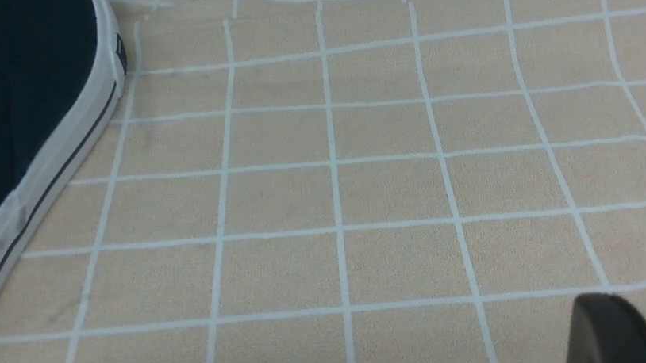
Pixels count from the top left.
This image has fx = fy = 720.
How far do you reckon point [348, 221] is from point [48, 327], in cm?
Looks like 11.8 cm.
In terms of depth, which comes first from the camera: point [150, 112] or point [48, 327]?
Pretty sure it's point [48, 327].
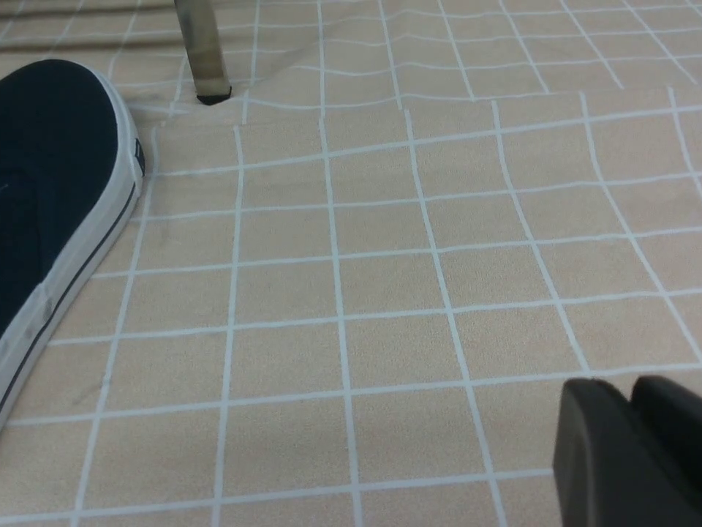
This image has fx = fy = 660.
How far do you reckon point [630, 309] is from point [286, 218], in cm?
Looks like 16.7 cm.
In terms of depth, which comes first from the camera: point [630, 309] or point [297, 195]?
Pretty sure it's point [630, 309].
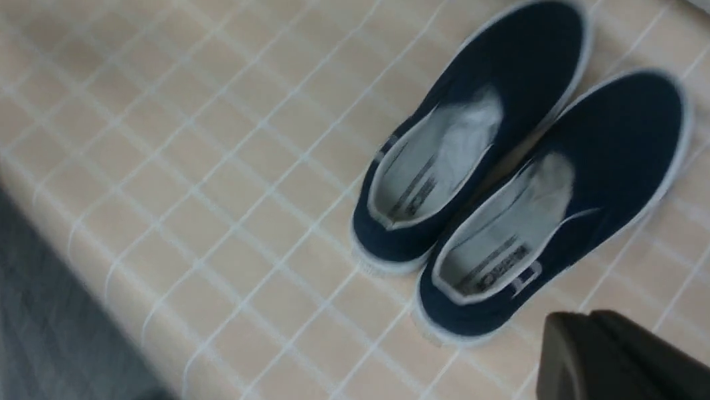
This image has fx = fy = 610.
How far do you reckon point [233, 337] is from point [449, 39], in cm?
Looks like 32.2 cm.
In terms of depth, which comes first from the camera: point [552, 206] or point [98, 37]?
Pretty sure it's point [552, 206].
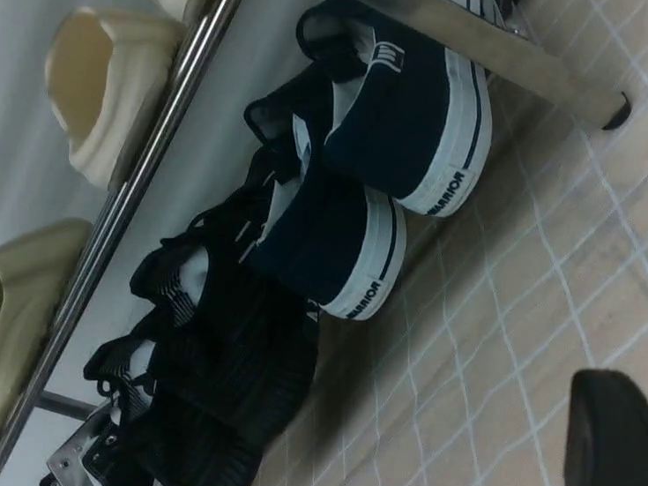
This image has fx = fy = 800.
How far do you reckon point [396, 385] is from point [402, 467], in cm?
Looks like 6.6 cm.
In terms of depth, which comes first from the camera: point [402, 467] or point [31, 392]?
Pretty sure it's point [402, 467].
